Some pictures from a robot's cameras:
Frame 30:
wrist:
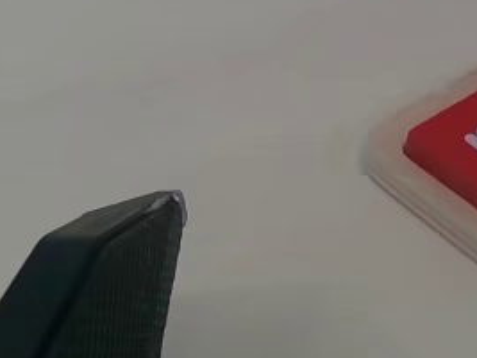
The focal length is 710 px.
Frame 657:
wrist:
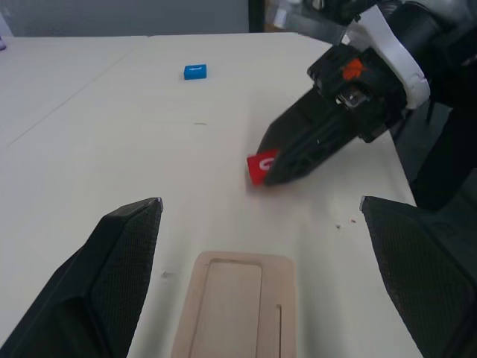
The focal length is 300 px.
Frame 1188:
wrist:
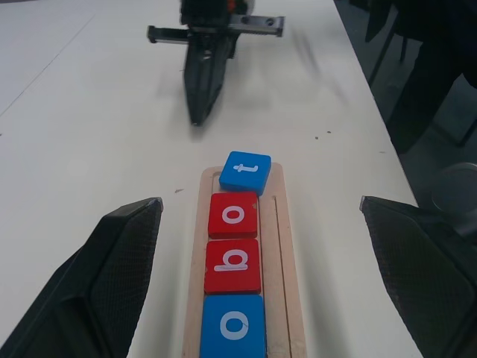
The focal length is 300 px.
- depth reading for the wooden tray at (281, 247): 16.4 centimeters
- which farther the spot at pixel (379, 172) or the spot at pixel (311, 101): the spot at pixel (311, 101)
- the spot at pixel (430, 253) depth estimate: 6.8 centimeters
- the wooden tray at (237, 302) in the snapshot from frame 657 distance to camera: 17.0 centimeters
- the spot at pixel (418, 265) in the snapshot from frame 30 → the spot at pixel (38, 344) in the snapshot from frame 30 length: 9.4 centimeters
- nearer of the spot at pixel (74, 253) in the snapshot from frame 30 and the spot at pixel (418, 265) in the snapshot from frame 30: the spot at pixel (74, 253) in the snapshot from frame 30
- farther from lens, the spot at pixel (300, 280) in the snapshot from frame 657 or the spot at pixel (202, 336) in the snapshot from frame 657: the spot at pixel (300, 280) in the snapshot from frame 657
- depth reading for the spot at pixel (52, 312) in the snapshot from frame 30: 7.1 centimeters
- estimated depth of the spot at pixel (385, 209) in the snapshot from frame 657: 8.7 centimeters
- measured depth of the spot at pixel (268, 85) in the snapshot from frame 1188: 29.4 centimeters
